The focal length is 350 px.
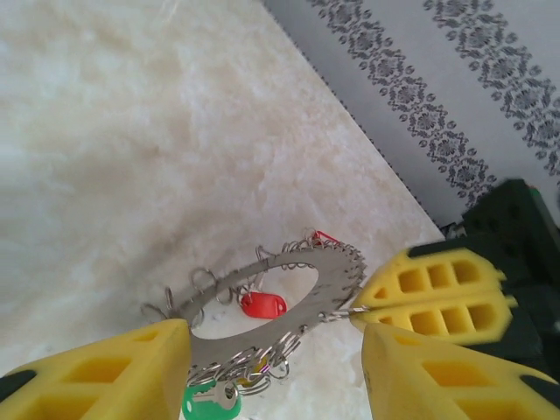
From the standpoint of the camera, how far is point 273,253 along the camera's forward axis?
0.339 m

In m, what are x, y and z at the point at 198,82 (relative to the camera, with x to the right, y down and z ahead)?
(-0.086, -0.147, 0.387)

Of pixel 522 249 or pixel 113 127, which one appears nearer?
pixel 522 249

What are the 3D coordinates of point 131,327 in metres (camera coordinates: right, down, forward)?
(-0.096, 0.077, 0.230)

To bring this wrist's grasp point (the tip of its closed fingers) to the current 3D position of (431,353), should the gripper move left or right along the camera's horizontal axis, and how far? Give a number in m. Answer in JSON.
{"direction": "right", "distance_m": 0.032}

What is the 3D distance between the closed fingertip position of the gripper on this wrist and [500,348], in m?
0.099

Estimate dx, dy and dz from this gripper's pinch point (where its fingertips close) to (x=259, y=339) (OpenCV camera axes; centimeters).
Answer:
(-0.8, 2.5, 6.7)

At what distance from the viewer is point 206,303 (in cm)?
27.0

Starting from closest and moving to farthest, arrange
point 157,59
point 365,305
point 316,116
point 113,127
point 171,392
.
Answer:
point 171,392
point 365,305
point 113,127
point 157,59
point 316,116

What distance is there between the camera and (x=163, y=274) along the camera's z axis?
0.856 ft

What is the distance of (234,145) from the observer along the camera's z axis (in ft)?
1.238

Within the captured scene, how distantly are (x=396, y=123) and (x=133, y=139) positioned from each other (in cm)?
49.7

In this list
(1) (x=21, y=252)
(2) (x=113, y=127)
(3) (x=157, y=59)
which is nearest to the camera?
(1) (x=21, y=252)

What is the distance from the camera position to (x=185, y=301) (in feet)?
0.858

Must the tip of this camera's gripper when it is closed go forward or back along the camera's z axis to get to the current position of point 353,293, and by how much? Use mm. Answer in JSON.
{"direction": "forward", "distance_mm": 76}

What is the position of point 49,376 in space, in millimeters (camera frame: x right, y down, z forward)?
(-41, 30, 62)

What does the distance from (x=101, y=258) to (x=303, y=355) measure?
187 millimetres

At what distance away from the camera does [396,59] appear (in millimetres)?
590

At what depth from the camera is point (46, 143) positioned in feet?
0.823

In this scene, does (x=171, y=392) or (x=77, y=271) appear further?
(x=77, y=271)

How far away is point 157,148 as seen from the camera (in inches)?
12.25

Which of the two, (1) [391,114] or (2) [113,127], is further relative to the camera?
(1) [391,114]

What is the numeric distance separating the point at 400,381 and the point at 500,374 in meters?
0.018

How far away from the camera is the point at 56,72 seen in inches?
11.11

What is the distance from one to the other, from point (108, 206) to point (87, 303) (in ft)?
0.244

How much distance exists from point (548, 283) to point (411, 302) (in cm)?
5.7

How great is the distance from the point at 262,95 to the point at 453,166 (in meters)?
0.385
